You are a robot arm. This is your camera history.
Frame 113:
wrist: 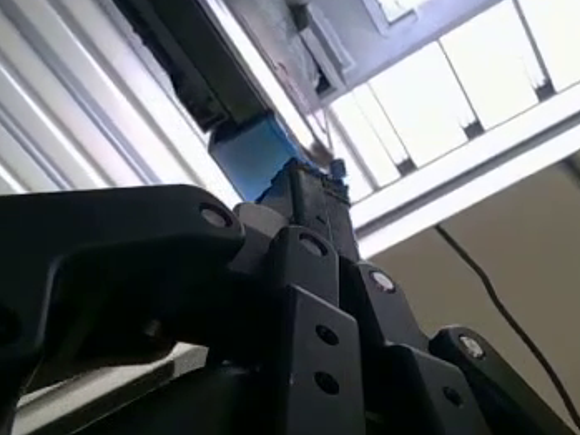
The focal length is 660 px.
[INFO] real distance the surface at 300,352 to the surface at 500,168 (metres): 0.298
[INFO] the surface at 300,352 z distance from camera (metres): 0.087
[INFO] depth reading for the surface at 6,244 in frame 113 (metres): 0.083
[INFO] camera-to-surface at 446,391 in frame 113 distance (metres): 0.095
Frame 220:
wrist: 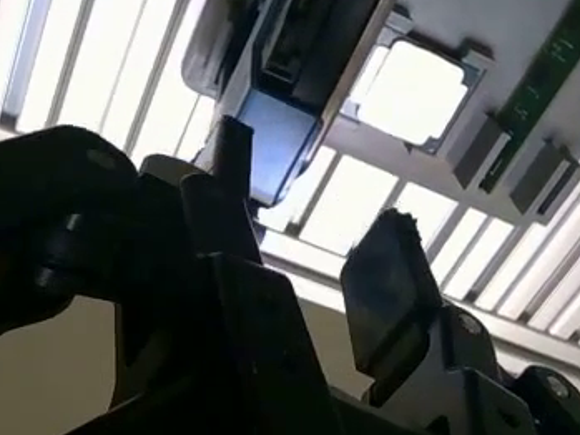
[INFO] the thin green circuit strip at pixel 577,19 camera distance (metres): 0.300
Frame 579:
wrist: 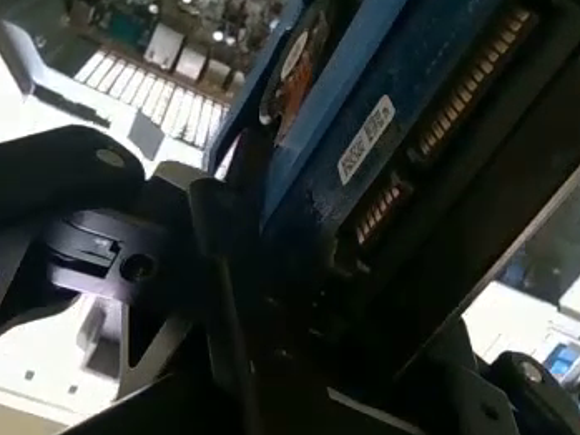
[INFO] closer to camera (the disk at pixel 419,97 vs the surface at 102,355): disk at pixel 419,97
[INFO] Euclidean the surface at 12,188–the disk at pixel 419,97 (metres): 0.060
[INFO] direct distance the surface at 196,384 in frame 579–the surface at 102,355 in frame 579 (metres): 0.508
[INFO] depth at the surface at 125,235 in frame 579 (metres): 0.106
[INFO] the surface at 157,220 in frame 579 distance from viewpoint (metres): 0.110
